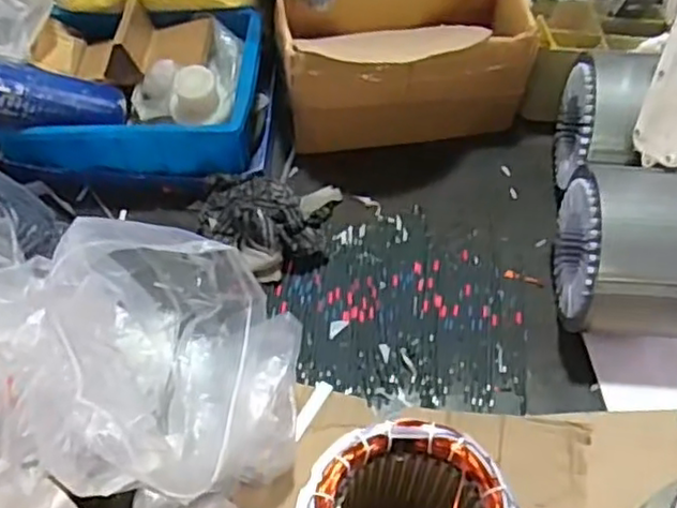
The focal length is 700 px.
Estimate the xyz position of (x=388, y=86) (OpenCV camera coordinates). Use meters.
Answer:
(0.056, -0.185, 0.790)

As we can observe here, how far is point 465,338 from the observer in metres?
0.713

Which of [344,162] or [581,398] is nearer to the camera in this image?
[581,398]

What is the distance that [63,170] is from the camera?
805 millimetres

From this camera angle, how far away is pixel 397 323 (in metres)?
0.723

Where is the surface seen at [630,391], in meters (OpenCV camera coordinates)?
(0.285, 0.135, 0.677)

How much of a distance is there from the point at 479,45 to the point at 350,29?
16.9cm

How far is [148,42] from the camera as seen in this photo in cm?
84.6

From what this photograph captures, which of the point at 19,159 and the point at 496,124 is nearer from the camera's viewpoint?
the point at 19,159

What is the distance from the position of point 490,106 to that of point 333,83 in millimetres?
201

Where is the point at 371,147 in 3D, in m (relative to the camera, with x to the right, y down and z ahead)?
(0.041, -0.132, 0.883)

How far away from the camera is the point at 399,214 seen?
2.662 feet

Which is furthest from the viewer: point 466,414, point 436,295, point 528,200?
point 528,200

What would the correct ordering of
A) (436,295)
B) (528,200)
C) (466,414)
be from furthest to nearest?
(528,200), (436,295), (466,414)

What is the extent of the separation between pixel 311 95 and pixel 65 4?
31.8 centimetres

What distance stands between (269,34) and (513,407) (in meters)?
0.514

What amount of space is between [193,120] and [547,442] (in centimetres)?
49.9

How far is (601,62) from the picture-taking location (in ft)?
2.334

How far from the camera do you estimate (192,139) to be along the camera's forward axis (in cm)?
77.0

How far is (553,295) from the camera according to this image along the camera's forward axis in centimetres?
73.7

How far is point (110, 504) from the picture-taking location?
60.8 centimetres

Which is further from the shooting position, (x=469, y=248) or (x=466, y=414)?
(x=469, y=248)

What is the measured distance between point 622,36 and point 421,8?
0.789 feet
